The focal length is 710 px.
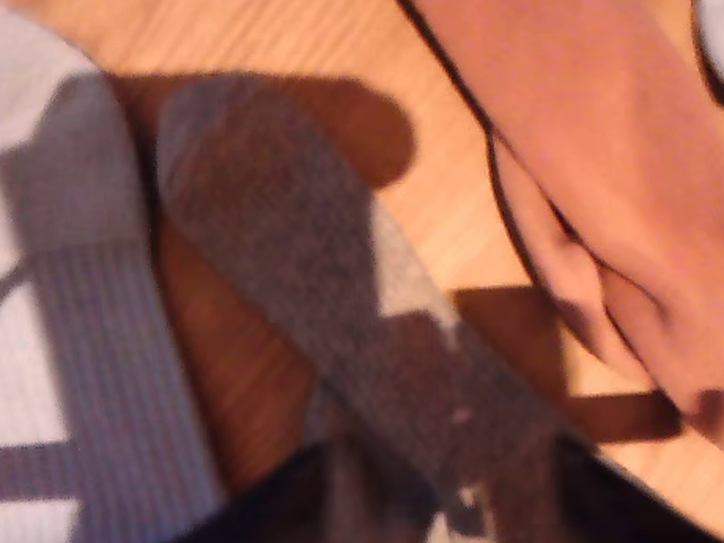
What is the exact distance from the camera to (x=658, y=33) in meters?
0.17

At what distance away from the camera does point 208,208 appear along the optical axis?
0.18 m

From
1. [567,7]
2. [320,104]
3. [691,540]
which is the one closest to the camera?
[691,540]

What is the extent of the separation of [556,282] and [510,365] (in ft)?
0.09

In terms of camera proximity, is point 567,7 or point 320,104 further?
point 320,104

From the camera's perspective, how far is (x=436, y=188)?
18.9 centimetres

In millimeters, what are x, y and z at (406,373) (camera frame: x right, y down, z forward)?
(11, 25, 174)

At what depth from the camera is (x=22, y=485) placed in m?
0.17

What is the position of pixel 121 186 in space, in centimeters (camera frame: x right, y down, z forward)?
(-5.8, -2.0, 17.9)

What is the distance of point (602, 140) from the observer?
16.8 cm

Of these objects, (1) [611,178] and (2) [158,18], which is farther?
(2) [158,18]

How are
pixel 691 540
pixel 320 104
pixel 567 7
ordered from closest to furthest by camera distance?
1. pixel 691 540
2. pixel 567 7
3. pixel 320 104

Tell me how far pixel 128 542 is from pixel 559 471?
10.1 cm

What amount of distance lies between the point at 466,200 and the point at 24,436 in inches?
4.81

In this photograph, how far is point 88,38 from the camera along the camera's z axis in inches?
7.57

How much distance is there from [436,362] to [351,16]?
0.313 feet

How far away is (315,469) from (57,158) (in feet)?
0.35

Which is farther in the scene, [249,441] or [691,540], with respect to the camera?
[249,441]

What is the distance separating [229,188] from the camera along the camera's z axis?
0.580 feet

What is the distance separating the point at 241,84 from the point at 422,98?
1.87 inches

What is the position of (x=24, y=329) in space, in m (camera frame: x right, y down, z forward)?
(-0.079, 0.014, 0.175)

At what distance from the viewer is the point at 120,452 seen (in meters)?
0.17

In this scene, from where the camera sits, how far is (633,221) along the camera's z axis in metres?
0.17
